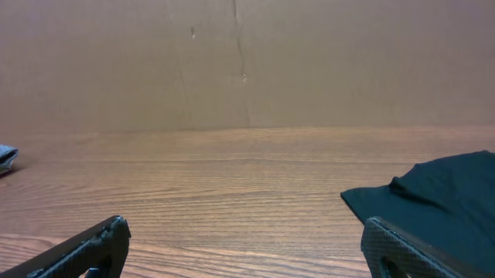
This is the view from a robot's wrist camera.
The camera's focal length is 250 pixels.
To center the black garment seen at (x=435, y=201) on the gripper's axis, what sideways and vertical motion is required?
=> Move 25.6 centimetres to the right and 14.7 centimetres down.
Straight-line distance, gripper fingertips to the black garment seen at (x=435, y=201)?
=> 35.6 centimetres from the fingertips.
